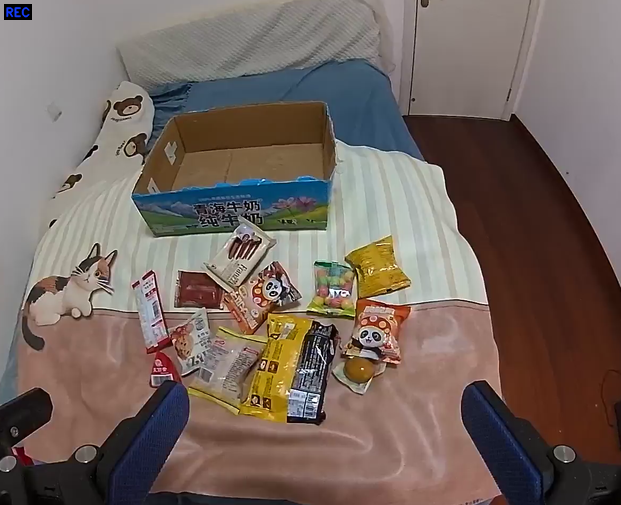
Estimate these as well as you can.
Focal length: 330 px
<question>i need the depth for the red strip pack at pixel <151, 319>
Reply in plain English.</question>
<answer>The camera is separated from the red strip pack at pixel <151, 319> by 0.500 m.</answer>
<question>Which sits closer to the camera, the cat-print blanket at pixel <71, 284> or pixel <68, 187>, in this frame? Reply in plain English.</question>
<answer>Looking at the cat-print blanket at pixel <71, 284> and pixel <68, 187>, the camera sits closer to the cat-print blanket at pixel <71, 284>.</answer>
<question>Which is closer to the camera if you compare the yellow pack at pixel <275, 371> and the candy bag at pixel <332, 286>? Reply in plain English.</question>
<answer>Of the yellow pack at pixel <275, 371> and the candy bag at pixel <332, 286>, nearest the camera position is the yellow pack.</answer>
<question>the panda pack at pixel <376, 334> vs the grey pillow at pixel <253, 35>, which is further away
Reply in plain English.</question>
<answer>In terms of distance to the camera, between the panda pack at pixel <376, 334> and the grey pillow at pixel <253, 35> the larger belongs to the grey pillow.</answer>
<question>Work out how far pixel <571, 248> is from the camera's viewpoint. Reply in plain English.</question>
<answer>The camera depth at pixel <571, 248> is 1.357 m.</answer>
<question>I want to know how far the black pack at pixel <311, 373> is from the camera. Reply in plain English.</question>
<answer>From the lens, the black pack at pixel <311, 373> is about 0.432 m away.</answer>
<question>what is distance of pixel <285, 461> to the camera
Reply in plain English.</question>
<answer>In camera coordinates, pixel <285, 461> has a depth of 0.372 m.</answer>
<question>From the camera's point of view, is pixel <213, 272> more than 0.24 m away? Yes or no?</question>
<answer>Yes.</answer>
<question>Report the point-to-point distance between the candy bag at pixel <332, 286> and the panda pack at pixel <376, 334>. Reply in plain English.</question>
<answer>A string stretched from the candy bag at pixel <332, 286> to the panda pack at pixel <376, 334> would measure 0.105 m.</answer>
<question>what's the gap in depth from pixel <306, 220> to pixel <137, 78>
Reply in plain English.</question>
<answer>Measured from the camera, pixel <137, 78> sits behind pixel <306, 220> by 1.039 m.</answer>
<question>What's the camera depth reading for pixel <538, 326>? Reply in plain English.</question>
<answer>Relative to the camera, pixel <538, 326> sits at a depth of 1.146 m.</answer>
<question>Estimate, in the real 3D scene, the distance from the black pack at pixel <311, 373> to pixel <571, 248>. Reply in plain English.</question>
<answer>A straight line from the black pack at pixel <311, 373> to pixel <571, 248> would be 1.684 m long.</answer>
